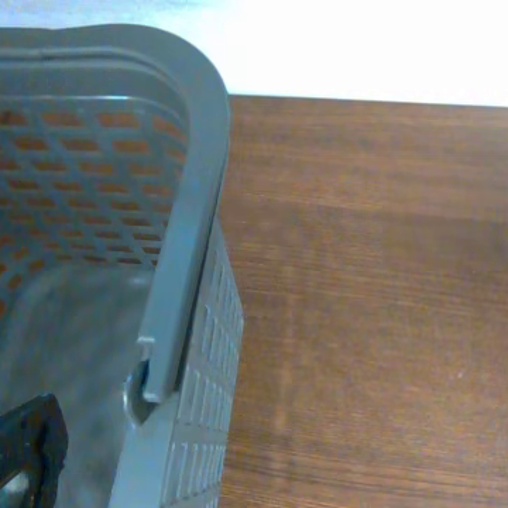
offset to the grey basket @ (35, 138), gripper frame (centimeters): left by 18.6 / up by 0.3 / forward by 26.1
